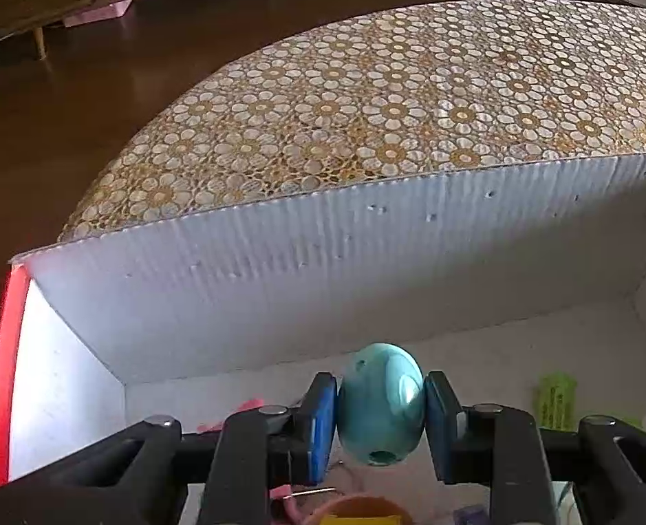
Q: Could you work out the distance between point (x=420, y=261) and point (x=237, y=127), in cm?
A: Roughly 21.4 centimeters.
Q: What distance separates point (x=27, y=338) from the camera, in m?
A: It's roughly 0.157 meters from the lens.
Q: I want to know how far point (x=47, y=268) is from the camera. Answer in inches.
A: 6.6 inches.
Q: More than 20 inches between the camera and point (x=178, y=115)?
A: No.
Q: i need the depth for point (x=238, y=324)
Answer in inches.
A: 8.4 inches or so.
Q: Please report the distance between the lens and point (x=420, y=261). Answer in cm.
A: Around 19.7 centimeters.
